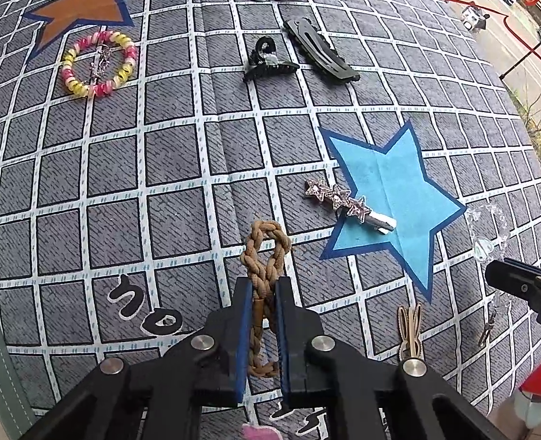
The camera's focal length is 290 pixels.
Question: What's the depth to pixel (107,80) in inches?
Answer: roughly 6.9 inches

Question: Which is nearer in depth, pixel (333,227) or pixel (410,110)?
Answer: pixel (333,227)

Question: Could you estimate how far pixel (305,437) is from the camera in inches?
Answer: roughly 5.6 inches

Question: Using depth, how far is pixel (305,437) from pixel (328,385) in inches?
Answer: roughly 4.5 inches

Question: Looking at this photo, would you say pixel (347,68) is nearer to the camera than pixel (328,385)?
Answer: no

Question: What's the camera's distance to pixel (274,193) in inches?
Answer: roughly 7.0 inches

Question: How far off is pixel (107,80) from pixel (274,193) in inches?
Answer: roughly 5.9 inches

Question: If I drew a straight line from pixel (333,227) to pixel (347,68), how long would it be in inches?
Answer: roughly 5.1 inches

